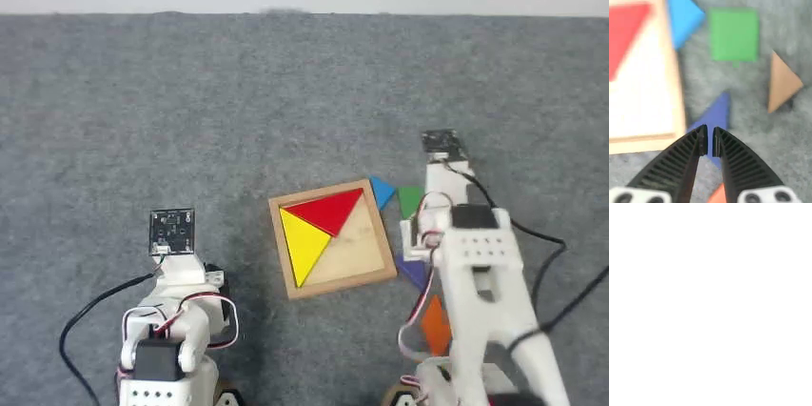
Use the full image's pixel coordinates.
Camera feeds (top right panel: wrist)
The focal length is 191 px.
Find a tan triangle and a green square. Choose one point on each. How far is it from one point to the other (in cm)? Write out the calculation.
Tan triangle: at (781, 82), depth ≈ 15.1 cm
Green square: at (734, 34), depth ≈ 14.5 cm
Difference in the image plane ≈ 5.2 cm
Depth difference = 15.1 − 14.5 = 0.6 cm
Distance = √(difference in the image plane² + depth difference²) = √(5.2² + 0.6²) = 5.2 cm
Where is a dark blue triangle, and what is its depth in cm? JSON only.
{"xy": [714, 113], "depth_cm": 15.4}
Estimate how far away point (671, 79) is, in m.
0.149
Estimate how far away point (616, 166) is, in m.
0.171
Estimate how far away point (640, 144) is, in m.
0.158
